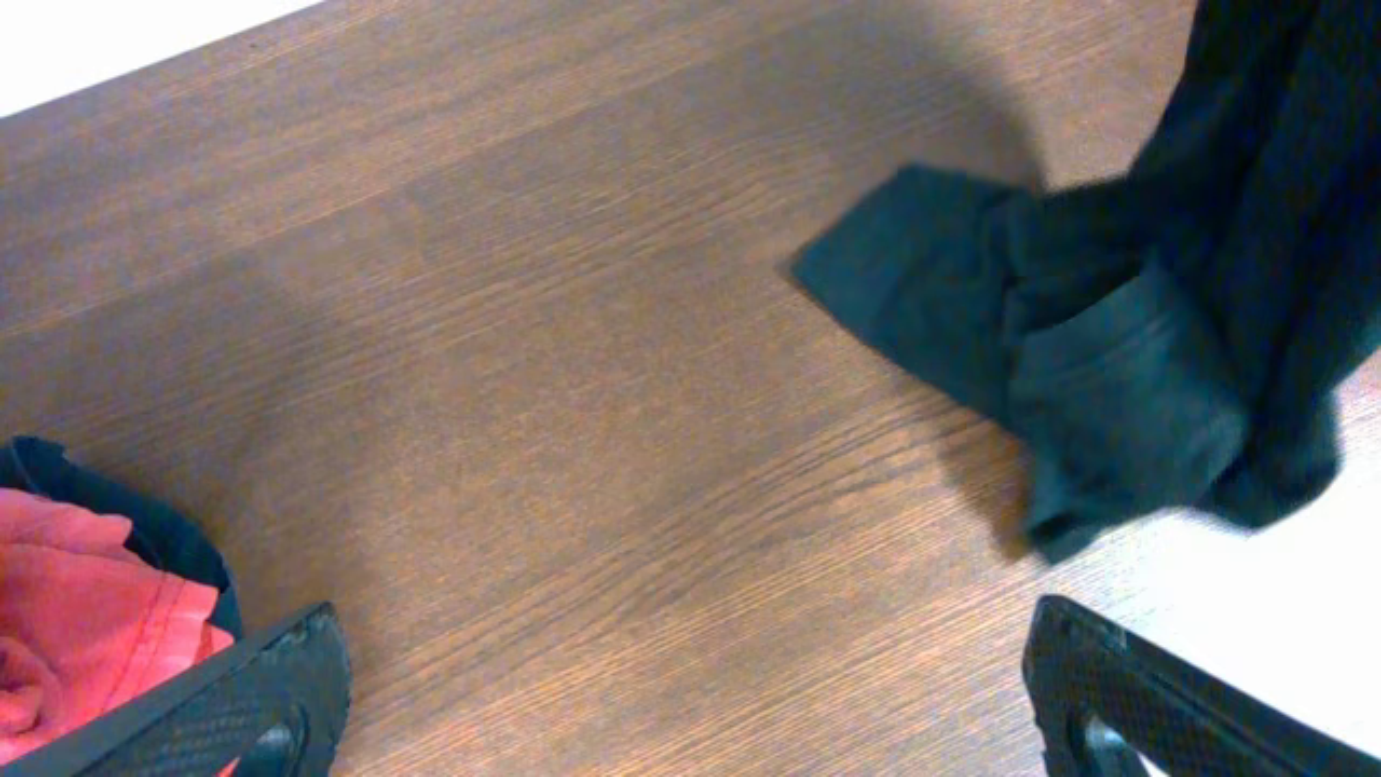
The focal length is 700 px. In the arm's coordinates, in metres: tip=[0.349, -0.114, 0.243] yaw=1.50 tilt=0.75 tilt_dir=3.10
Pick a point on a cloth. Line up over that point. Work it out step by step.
Cloth: pixel (102, 616)
Where the gripper would land: (703, 614)
Error right in the picture ~ -0.211 m
Error up in the picture ~ -0.002 m
Picture right, in the arm's axes = (cos(yaw), sin(yaw)) = (cos(1.50), sin(1.50)) = (0.071, 0.997)
Picture up, in the arm's axes = (-sin(yaw), cos(yaw)) = (-0.997, 0.071)
Move = error right * picture right + error up * picture up = -0.211 * (0.071, 0.997) + (-0.002) * (-0.997, 0.071) = (-0.013, -0.211) m
Goal = tip + move = (0.349, -0.114) + (-0.013, -0.211) = (0.336, -0.325) m
Length of the move = sqrt((-0.013)**2 + (-0.211)**2) = 0.211 m
Already lined up (within 0.02 m)? 0.211 >= 0.02, so no
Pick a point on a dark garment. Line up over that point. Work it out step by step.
Dark garment: pixel (1138, 311)
Where the gripper would land: (703, 614)
Error right in the picture ~ 0.196 m
Error up in the picture ~ 0.131 m
Picture right, in the arm's axes = (cos(yaw), sin(yaw)) = (cos(1.50), sin(1.50)) = (0.071, 0.997)
Picture up, in the arm's axes = (-sin(yaw), cos(yaw)) = (-0.997, 0.071)
Move = error right * picture right + error up * picture up = 0.196 * (0.071, 0.997) + 0.131 * (-0.997, 0.071) = (-0.117, 0.205) m
Goal = tip + move = (0.349, -0.114) + (-0.117, 0.205) = (0.232, 0.091) m
Length of the move = sqrt((-0.117)**2 + 0.205**2) = 0.236 m
Already lined up (within 0.02 m)? 0.236 >= 0.02, so no
